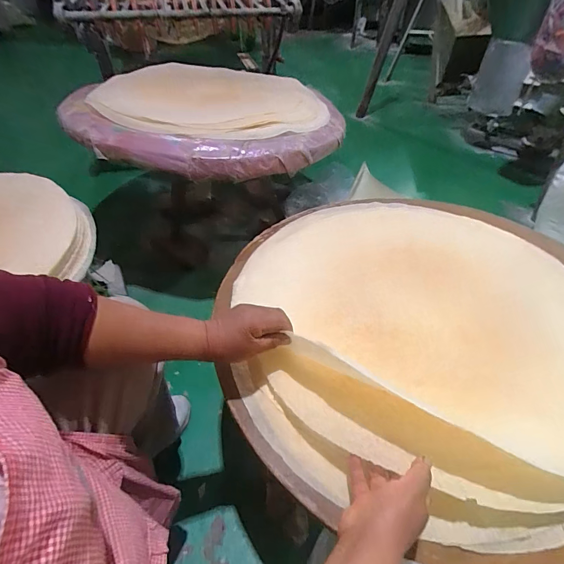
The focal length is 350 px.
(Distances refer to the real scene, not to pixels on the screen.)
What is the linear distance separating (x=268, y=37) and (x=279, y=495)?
1563mm

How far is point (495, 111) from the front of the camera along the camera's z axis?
1.647 m

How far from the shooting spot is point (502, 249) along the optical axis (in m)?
0.724

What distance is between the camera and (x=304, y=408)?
470 millimetres

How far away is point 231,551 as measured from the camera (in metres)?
0.662

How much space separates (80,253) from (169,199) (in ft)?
2.871

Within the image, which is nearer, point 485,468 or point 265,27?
point 485,468

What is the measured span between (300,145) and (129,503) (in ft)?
2.604

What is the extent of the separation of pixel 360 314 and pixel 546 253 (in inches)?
17.86

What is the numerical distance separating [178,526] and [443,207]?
0.917 meters

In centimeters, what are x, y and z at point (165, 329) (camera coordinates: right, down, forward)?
(-14.7, 6.0, 44.7)

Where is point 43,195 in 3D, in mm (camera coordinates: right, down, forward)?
(-508, -186, 752)

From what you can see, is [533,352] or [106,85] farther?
[106,85]

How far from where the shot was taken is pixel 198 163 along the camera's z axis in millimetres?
800

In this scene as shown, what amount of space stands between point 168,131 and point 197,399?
2.124ft

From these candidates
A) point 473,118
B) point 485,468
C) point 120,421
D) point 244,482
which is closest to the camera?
point 485,468

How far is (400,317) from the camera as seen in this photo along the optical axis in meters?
0.606

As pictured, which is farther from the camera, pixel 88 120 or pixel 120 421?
pixel 88 120

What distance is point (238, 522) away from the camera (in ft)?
2.280

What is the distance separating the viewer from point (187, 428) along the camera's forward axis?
821mm

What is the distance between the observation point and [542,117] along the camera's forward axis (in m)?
1.598

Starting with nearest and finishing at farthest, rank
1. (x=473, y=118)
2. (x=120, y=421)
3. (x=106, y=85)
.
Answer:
(x=120, y=421) → (x=106, y=85) → (x=473, y=118)

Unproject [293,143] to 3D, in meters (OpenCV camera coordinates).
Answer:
(0.029, -0.344, 0.872)
